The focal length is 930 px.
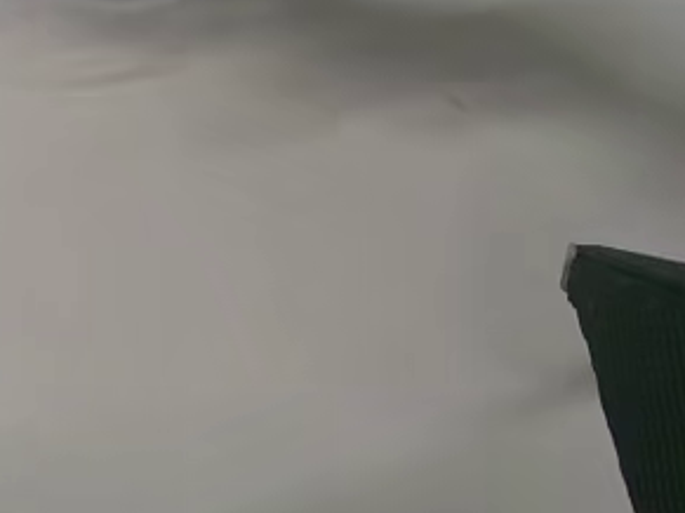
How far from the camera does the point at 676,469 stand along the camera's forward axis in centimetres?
8.9

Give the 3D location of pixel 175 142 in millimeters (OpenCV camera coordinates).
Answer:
(-44, -30, 238)

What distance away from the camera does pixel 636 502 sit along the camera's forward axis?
9.7 cm

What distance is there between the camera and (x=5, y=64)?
0.237m

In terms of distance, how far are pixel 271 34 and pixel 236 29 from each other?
1.1cm

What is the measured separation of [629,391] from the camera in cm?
9.8

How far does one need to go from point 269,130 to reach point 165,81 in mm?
32

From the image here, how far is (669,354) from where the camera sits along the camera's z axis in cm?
9.1

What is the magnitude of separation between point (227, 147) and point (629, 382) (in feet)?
0.530

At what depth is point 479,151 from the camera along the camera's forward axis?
0.891ft

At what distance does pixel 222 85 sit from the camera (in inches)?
10.11

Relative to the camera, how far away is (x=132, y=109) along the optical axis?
0.241 m

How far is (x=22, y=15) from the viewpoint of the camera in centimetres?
25.0

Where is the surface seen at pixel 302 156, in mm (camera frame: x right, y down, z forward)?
(-11, -27, 249)

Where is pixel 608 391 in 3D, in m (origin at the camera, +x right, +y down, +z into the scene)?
(0.027, 0.014, 0.102)
